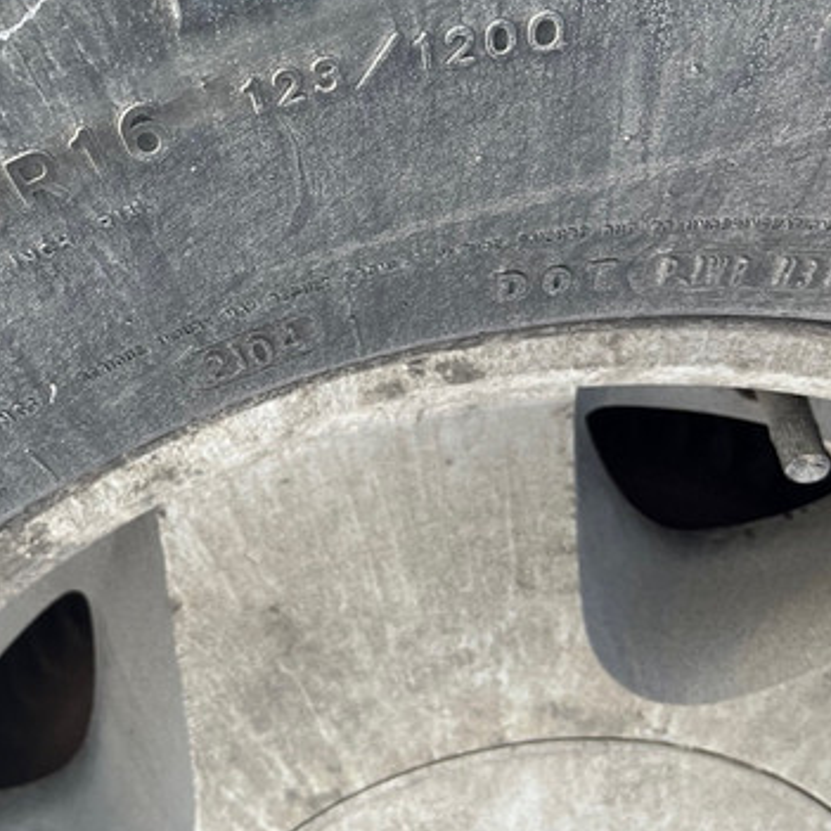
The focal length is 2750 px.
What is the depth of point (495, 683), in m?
0.74
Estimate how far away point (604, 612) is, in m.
0.75
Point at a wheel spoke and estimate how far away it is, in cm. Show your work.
Location: (377, 614)
Opposite edges: (197, 756), (571, 458)
Size in the image = √((571 − 197)² + (756 − 458)²) = 478 px
Actual size ≈ 12.8 cm
Distance = focal length × actual size ÷ size in the image = 2750 × 12.8 ÷ 478 = 73.6 cm
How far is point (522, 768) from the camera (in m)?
0.75
